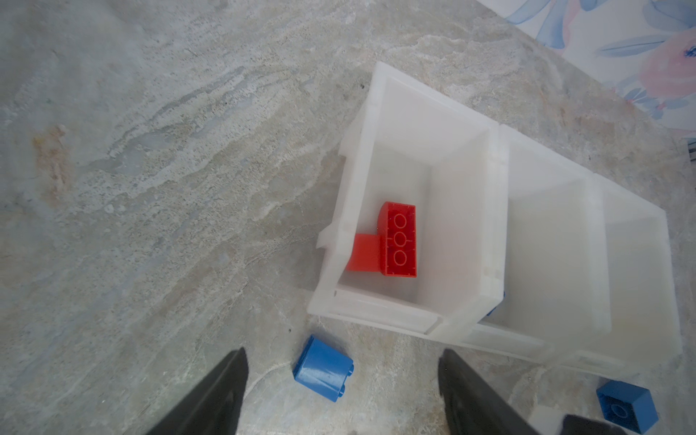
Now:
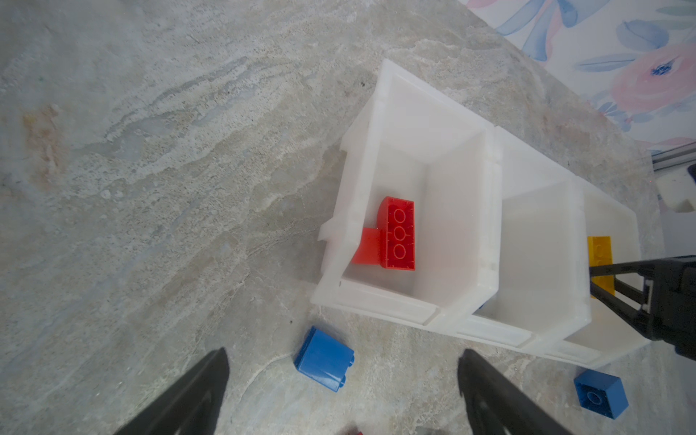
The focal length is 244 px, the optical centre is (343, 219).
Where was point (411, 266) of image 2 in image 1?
[412, 273]
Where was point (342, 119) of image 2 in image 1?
[341, 123]
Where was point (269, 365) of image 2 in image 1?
[268, 373]
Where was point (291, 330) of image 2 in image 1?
[290, 338]
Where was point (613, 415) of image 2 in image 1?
[641, 430]
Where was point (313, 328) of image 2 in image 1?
[312, 337]
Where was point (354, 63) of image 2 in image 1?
[353, 65]
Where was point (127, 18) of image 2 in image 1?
[127, 36]
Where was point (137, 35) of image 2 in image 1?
[138, 52]
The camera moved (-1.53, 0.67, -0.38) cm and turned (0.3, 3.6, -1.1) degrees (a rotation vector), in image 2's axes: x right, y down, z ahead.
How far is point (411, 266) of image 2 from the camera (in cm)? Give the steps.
Same point in image 1: (412, 273)
Lens distortion: small
With the camera's turn undone = (412, 273) rotated by (-0.3, -3.6, 1.1) degrees = (395, 275)
Shift in x = 395 - 411 = -16 px
Pixels from centre = 395 - 343 = 52 px
Depth = (focal length * move right - pixels from centre * move ahead) / shift = (244 * (-1.53) - 52 * (-0.38)) / (-16) = (-373.32 - (-19.76)) / (-16) = -353.56 / (-16) = 22.1 cm
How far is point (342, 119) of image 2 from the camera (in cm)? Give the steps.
Same point in image 1: (341, 123)
Lens distortion: small
With the camera's turn undone = (341, 123) rotated by (-0.3, -3.6, 1.1) degrees = (327, 124)
Shift in x = 327 - 342 = -15 px
Pixels from centre = 327 - 343 = -16 px
Depth = (focal length * move right - pixels from centre * move ahead) / shift = (244 * (-1.53) - (-16) * (-0.38)) / (-15) = (-373.32 - 6.08) / (-15) = -379.4 / (-15) = 25.3 cm
